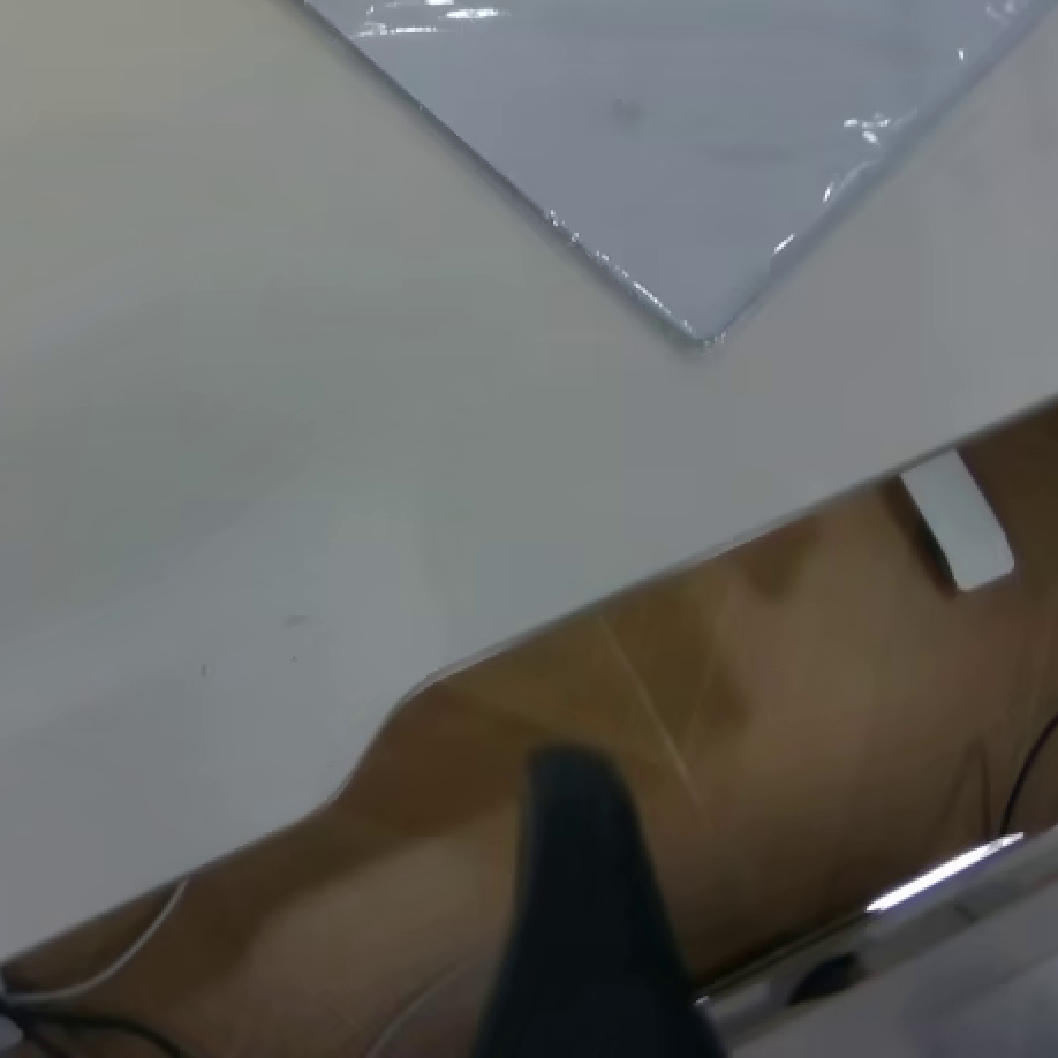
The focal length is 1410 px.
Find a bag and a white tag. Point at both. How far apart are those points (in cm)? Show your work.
Bag: at (674, 116), depth ≈ 53.5 cm
White tag: at (960, 522), depth ≈ 140.3 cm
Gap in the image plane ≈ 50.7 cm
Depth gap = 140.3 - 53.5 = 86.8 cm
Straight-line distance = √(gap in the image plane² + depth gap²) = √(50.7² + 86.8²) = 100.5 cm
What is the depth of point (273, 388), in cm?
49.8
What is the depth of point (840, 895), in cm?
132.8
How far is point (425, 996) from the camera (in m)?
1.25
